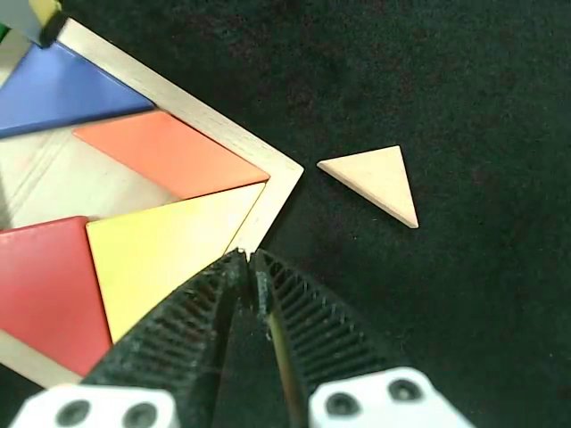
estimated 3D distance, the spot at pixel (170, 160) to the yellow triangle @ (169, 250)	0.03 m.
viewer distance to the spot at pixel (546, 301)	0.18 m.
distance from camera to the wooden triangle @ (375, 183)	0.17 m.
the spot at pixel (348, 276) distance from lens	0.17 m.
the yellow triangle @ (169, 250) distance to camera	0.16 m.
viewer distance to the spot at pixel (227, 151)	0.16 m.
